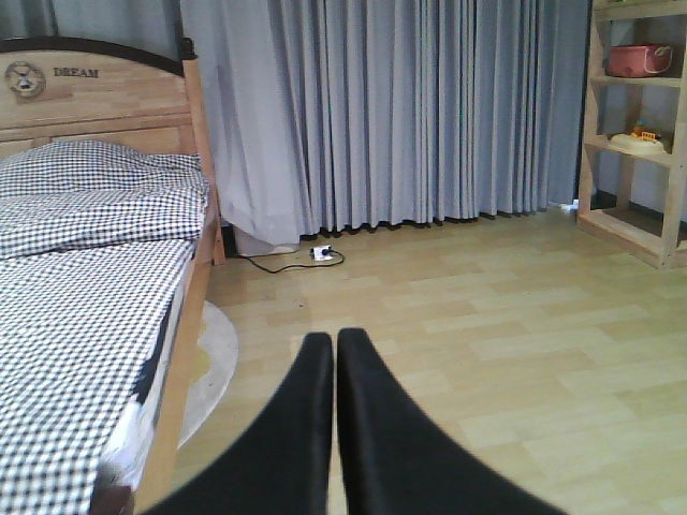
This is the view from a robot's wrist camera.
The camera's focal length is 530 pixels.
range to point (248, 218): 2.76 metres.
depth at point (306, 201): 2.99 metres.
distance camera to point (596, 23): 2.69 metres.
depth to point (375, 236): 3.08 metres.
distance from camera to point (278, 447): 0.07 metres.
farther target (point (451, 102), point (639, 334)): Point (451, 102).
